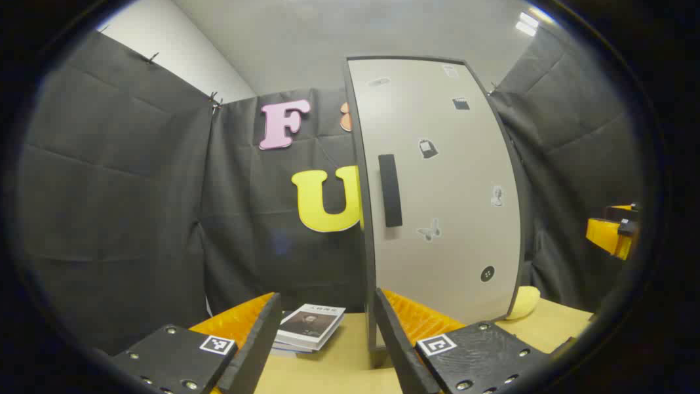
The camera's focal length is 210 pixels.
Please report the distance between the lens and the spot at pixel x=252, y=101. Use centimetres. Reply in plain English.
The spot at pixel x=252, y=101 is at a depth of 114.5 centimetres.

which one closer to camera, the spot at pixel x=461, y=229 or the spot at pixel x=253, y=194? Reply in plain English.
In the depth comparison of the spot at pixel x=461, y=229 and the spot at pixel x=253, y=194, the closer one is the spot at pixel x=461, y=229.

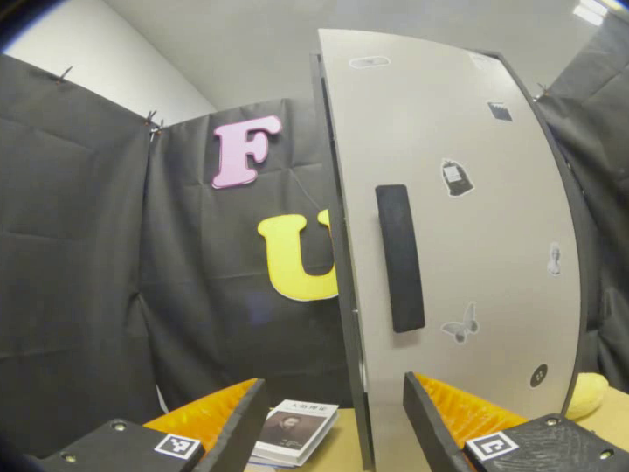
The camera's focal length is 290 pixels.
Please report the distance between the lens and the spot at pixel x=265, y=127. Use centimetres. Reply in plain English.
The spot at pixel x=265, y=127 is at a depth of 112.8 centimetres.

which one closer to camera, the spot at pixel x=212, y=114 or the spot at pixel x=223, y=233? Reply in plain English.
In the depth comparison of the spot at pixel x=212, y=114 and the spot at pixel x=223, y=233, the closer one is the spot at pixel x=223, y=233.

